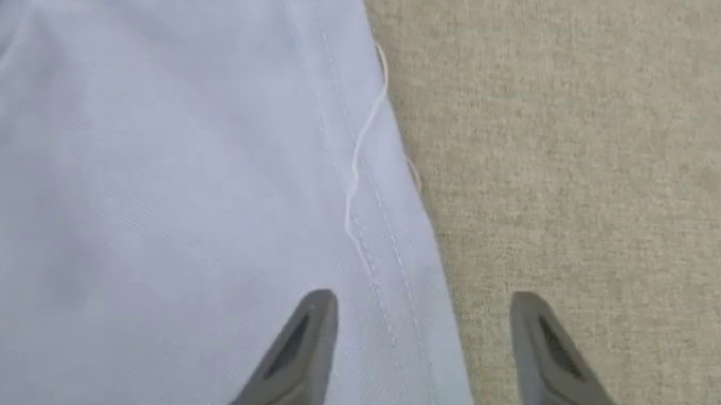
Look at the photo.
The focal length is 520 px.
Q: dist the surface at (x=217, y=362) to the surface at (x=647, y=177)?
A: 13.8 cm
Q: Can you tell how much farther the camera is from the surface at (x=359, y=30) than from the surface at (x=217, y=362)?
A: 2.8 cm
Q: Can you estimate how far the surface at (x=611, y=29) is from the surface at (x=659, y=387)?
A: 12.2 cm
